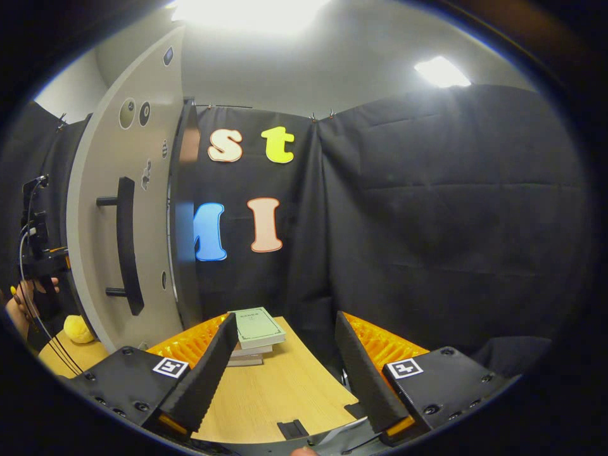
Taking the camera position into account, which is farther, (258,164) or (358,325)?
(258,164)

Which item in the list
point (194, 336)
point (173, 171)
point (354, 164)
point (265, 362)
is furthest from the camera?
point (354, 164)

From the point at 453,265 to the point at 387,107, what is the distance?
31.02 inches

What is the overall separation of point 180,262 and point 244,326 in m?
0.38

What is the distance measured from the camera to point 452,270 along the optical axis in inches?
21.29

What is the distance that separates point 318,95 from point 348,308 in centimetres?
148.1

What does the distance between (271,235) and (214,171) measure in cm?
44.9

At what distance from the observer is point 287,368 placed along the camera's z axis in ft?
1.65

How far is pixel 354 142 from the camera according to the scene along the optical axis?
86.7 centimetres

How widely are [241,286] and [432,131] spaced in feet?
3.72

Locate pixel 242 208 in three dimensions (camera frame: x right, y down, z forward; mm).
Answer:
(-287, -107, 904)

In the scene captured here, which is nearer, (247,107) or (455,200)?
(455,200)

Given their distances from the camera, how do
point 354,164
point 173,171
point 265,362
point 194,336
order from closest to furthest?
point 194,336, point 173,171, point 265,362, point 354,164

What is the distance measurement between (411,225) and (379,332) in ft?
2.21

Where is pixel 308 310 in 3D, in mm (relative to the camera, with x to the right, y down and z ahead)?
(32, 502, 1008)

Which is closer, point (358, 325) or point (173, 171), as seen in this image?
point (358, 325)

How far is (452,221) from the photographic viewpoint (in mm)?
549

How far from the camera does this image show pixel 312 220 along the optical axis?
1.03m

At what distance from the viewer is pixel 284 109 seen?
103.2 cm

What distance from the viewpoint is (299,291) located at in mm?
1014

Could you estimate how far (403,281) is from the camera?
2.246 ft

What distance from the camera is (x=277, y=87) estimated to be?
99.6 centimetres

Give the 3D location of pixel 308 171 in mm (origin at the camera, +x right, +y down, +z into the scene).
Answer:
(26, -348, 1052)
